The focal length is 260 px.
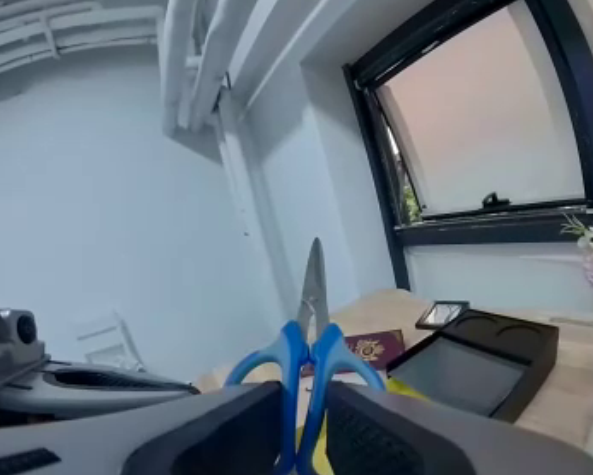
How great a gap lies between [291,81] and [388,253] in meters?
0.990

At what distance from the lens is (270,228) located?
1.796 metres

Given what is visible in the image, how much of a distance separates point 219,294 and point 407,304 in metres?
1.462

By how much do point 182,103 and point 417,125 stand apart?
4.888ft

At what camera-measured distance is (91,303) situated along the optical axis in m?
1.496

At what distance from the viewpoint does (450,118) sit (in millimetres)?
984

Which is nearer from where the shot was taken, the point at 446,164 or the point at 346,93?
the point at 446,164

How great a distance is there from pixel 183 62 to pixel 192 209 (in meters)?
1.013

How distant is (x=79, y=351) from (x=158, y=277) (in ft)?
2.621

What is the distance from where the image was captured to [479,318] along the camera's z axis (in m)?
0.441

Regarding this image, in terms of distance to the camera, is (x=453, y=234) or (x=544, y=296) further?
(x=453, y=234)

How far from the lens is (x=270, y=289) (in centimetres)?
167.1

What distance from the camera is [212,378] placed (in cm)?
65.3

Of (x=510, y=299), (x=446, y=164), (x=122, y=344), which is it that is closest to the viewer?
(x=510, y=299)

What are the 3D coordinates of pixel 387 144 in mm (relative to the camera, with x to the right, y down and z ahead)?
(454, -476, 1235)

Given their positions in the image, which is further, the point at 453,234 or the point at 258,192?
the point at 258,192

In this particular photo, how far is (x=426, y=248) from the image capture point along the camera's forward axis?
115.9 cm

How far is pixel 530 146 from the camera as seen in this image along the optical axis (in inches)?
29.01

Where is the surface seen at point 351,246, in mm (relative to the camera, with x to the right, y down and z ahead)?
(246, 41, 1144)

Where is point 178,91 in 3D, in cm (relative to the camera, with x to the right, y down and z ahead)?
(-69.1, -86.4, 135.3)

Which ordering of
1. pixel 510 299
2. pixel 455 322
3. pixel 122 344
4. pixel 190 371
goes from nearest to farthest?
pixel 455 322
pixel 510 299
pixel 122 344
pixel 190 371

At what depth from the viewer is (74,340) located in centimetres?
140.9

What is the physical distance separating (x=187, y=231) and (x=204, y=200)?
264mm
